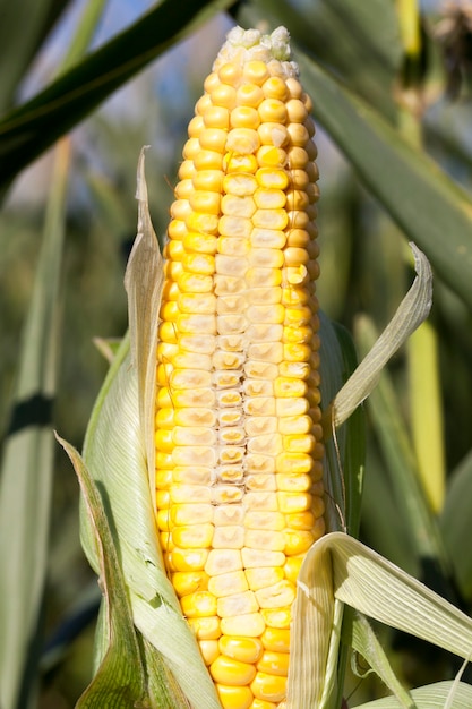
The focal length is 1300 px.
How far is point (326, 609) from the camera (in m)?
0.350
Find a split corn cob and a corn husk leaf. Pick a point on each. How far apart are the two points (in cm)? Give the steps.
Split corn cob: at (241, 367), depth ≈ 35.3 cm
Corn husk leaf: at (117, 611), depth ≈ 33.9 cm
Gap across the image ≈ 7.1 cm
Depth gap = 35.3 − 33.9 = 1.4 cm
Total distance = √(gap across the image² + depth gap²) = √(7.1² + 1.4²) = 7.2 cm
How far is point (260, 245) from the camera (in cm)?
35.0
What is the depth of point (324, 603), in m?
0.349
